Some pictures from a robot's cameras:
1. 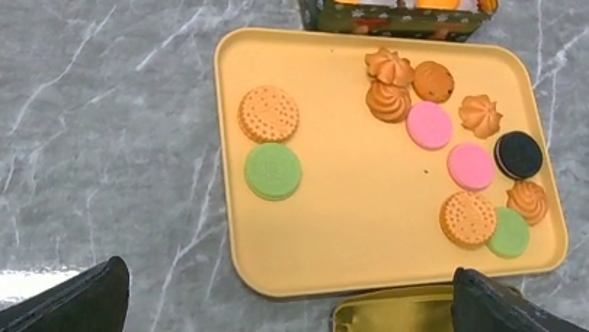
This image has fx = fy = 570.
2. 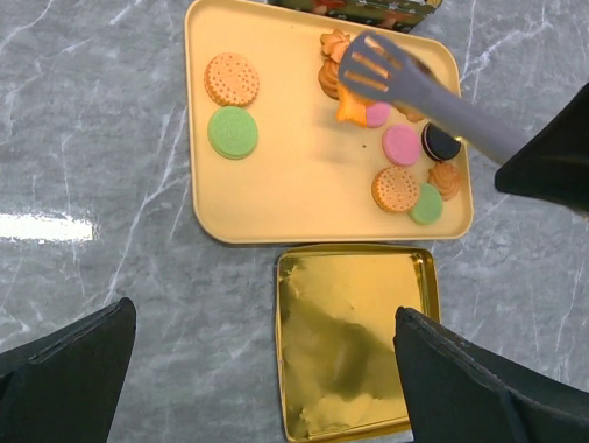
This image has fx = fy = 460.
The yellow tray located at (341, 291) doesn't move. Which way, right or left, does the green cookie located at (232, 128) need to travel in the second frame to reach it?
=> Right
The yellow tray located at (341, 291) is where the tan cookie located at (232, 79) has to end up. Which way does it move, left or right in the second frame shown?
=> Right
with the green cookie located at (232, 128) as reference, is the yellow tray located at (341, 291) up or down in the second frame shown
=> Down
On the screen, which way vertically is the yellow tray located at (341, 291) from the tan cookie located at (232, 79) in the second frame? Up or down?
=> Down
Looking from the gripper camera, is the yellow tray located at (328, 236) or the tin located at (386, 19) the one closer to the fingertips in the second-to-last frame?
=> The yellow tray
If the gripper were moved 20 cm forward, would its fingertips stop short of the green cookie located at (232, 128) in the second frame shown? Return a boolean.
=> True
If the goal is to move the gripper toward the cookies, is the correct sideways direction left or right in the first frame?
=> Right
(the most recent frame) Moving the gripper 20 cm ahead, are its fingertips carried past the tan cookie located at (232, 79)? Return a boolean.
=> False
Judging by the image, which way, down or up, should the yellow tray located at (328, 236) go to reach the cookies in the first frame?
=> Up
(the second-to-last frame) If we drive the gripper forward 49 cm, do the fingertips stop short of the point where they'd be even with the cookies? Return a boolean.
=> False
